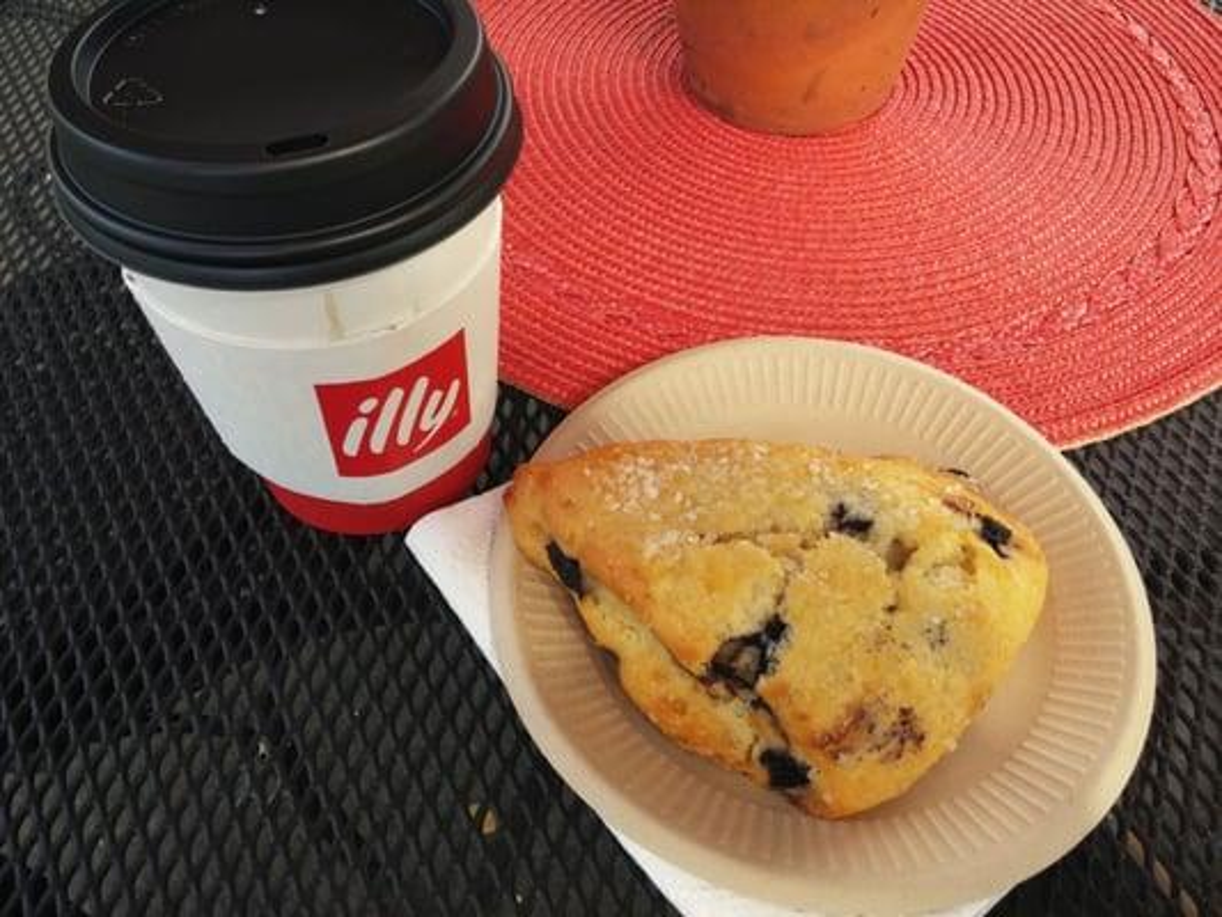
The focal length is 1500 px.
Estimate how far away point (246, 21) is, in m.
0.332
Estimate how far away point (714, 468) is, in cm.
35.7
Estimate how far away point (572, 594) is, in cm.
35.8
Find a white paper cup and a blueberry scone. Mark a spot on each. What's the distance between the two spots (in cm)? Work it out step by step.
White paper cup: at (349, 379), depth ≈ 34.1 cm
Blueberry scone: at (787, 601), depth ≈ 33.4 cm
Difference in the image plane ≈ 11.0 cm
Depth difference = 34.1 - 33.4 = 0.7 cm
Straight-line distance = √(difference in the image plane² + depth difference²) = √(11.0² + 0.7²) = 11.0 cm
